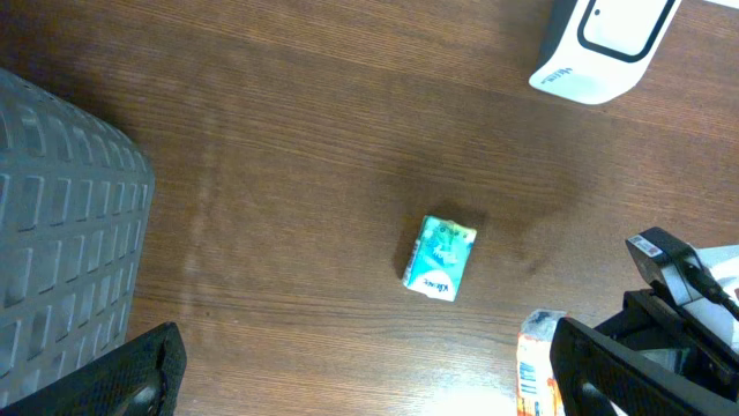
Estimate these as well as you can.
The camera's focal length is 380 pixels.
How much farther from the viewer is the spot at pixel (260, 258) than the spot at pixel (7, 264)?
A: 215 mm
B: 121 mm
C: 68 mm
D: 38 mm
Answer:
A: 215 mm
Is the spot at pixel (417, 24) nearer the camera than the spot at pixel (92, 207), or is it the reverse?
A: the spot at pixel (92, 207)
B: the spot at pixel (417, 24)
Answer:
A: the spot at pixel (92, 207)
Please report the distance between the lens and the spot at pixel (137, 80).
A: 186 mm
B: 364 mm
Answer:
B: 364 mm
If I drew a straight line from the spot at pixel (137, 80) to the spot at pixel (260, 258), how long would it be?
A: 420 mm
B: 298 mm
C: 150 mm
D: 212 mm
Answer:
D: 212 mm
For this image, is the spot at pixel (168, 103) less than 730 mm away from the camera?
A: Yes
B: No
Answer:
A: Yes
